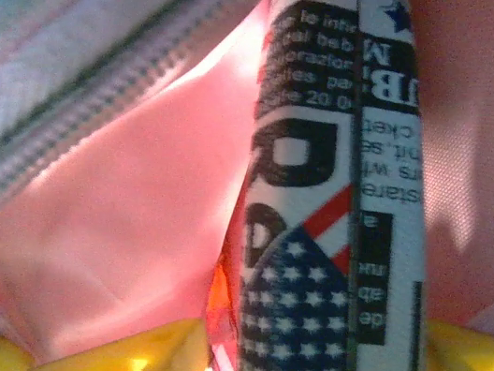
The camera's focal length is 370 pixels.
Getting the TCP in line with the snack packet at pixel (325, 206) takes 3mm to the right and 43mm up.
